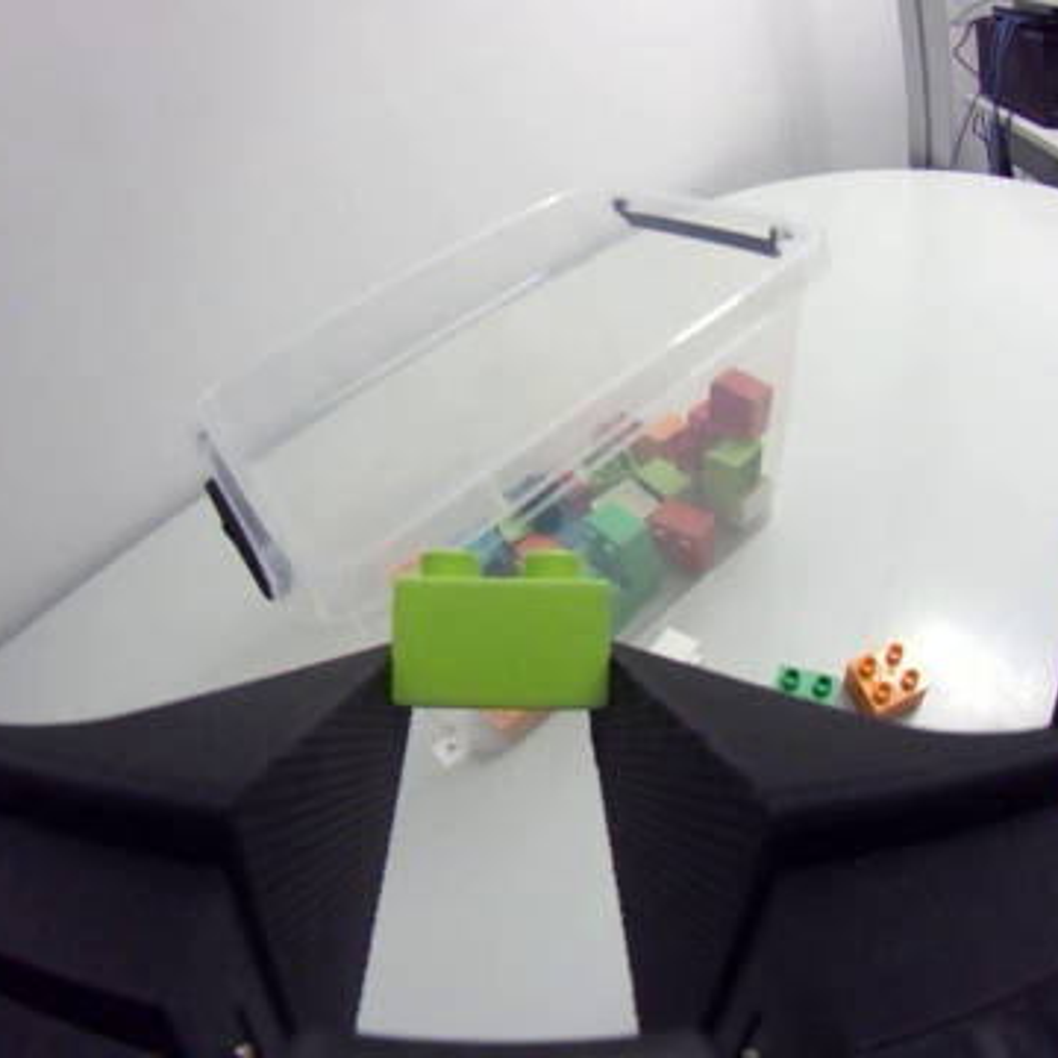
Along its longest axis, the green brick located at 504,636 measures 0.03 m.
The true width of the green brick located at 504,636 is 0.02 m.
Measured from the camera, the green brick located at 504,636 is 0.10 m away.
